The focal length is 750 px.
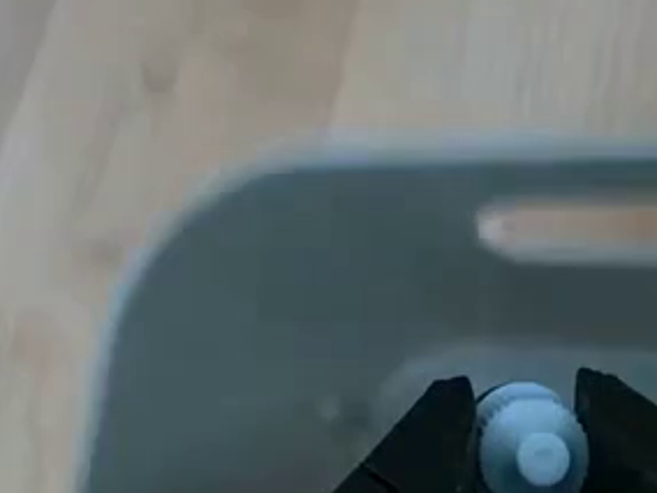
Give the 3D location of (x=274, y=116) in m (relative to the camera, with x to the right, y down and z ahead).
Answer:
(-0.013, -0.034, 0.200)

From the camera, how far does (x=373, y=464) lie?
7.5 cm

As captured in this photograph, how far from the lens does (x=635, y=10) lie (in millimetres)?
177

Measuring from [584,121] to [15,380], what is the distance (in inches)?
6.04

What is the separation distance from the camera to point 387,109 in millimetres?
190

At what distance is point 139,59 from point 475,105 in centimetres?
9.9

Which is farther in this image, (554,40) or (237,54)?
(237,54)

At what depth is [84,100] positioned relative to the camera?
0.224 metres

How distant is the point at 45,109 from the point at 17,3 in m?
0.043

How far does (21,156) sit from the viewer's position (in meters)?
0.224

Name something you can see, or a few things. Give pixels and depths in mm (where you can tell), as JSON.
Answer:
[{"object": "food coloring bottle", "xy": [526, 447], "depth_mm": 84}, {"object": "pale grey tray", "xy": [257, 281]}]

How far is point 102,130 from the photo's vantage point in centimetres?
21.8

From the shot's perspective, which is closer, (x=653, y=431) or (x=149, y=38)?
(x=653, y=431)

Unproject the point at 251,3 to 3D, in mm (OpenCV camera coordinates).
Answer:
(-21, -68, 217)

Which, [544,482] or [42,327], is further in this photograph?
[42,327]

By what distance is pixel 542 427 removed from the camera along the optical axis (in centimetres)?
8.5

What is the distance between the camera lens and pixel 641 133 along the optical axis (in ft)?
0.541

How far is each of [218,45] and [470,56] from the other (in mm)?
71
